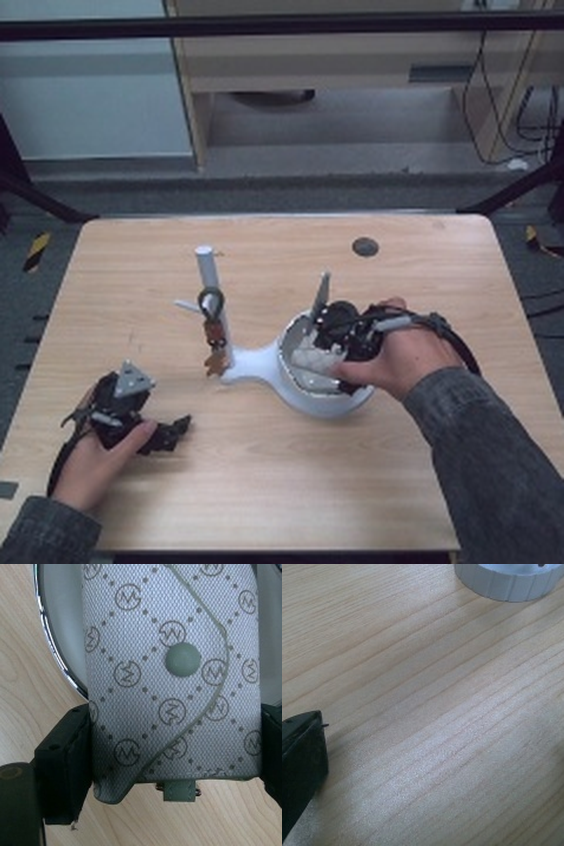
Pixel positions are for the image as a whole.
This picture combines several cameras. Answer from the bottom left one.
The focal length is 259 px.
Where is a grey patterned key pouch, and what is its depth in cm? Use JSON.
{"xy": [172, 673], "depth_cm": 7.8}
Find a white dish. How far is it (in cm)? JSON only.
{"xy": [54, 651], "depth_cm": 11.6}
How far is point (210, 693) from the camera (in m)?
0.08
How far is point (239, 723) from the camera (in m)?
0.08
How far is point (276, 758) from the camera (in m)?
0.08
